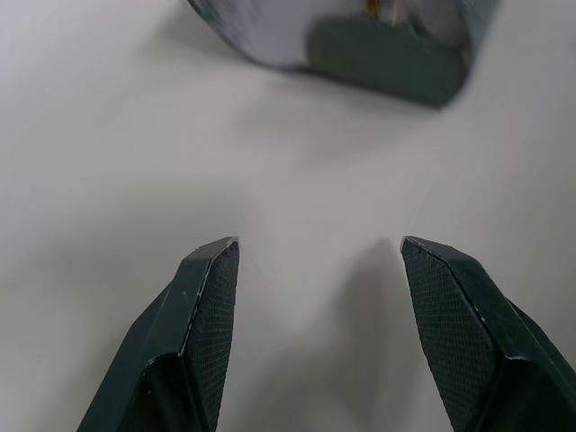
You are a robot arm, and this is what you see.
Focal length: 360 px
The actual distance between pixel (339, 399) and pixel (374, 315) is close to 24mm.
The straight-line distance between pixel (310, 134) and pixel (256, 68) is 41mm.
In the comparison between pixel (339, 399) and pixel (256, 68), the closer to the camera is pixel (339, 399).
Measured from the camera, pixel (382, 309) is 100mm away.
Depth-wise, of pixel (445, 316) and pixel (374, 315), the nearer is pixel (445, 316).
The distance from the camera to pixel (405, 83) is 125mm.
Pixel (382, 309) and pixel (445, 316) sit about 25mm from each other.
